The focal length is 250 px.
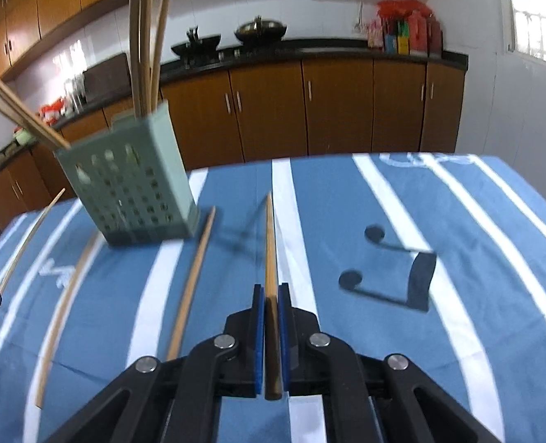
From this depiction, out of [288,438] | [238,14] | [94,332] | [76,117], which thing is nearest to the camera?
[288,438]

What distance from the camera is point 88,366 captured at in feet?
0.501

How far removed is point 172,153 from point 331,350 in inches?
9.13

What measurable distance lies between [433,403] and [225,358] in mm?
62

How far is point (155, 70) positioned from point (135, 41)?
0.035 meters

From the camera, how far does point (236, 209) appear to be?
30.8cm

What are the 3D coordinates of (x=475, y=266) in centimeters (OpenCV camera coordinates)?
(20.7, 4.4, 19.4)

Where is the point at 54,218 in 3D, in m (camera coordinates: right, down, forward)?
(-0.434, -0.010, 0.364)

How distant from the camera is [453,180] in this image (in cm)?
32.1

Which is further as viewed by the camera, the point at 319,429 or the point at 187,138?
the point at 187,138

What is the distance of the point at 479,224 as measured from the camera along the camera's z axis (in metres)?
0.240

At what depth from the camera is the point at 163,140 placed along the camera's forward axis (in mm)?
214

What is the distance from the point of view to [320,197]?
0.311 m

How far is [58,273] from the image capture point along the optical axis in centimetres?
24.8

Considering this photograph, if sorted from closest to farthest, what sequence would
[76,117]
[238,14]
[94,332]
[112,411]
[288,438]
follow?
1. [112,411]
2. [288,438]
3. [94,332]
4. [76,117]
5. [238,14]

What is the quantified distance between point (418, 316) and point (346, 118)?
1.390m

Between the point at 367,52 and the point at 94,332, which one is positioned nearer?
the point at 94,332

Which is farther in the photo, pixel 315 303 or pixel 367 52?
pixel 367 52

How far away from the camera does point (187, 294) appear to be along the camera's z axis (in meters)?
0.211

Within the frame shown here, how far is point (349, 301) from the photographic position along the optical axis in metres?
0.192

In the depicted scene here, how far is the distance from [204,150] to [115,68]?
1.070 meters

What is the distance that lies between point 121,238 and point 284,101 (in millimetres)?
1213

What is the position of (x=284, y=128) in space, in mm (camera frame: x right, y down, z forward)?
(67, -526, 1355)
